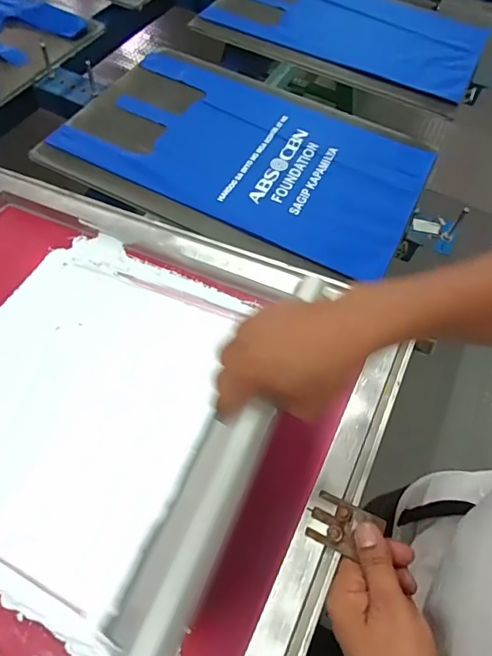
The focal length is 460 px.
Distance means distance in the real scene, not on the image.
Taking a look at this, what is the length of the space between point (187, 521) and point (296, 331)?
166mm

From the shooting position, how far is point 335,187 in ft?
2.49

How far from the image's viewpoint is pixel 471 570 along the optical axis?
1.165ft

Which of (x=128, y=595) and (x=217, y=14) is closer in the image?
(x=128, y=595)

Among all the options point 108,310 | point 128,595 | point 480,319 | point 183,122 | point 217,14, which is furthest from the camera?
point 217,14

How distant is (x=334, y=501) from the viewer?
39.8 centimetres

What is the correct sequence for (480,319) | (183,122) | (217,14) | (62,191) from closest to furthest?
(480,319) < (62,191) < (183,122) < (217,14)

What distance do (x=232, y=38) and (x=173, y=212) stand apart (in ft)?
1.66

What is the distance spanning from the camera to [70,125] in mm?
763

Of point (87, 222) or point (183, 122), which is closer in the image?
point (87, 222)

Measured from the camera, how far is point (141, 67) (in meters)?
0.85

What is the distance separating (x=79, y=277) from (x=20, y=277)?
0.08 meters

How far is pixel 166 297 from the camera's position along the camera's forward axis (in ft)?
1.84

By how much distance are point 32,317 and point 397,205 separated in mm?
572

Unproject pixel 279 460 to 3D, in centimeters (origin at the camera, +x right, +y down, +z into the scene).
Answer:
(3.1, 12.3, 44.4)

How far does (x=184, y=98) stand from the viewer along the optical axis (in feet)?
2.82

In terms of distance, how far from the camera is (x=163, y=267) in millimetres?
589

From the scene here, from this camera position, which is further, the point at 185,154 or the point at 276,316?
the point at 185,154

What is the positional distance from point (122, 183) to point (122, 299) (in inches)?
9.84

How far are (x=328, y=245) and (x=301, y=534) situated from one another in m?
0.45

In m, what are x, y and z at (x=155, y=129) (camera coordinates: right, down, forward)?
(-0.156, -0.343, 0.774)

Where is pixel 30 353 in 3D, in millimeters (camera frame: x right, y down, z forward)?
(-248, 28, 532)

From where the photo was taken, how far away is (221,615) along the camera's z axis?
15.46 inches
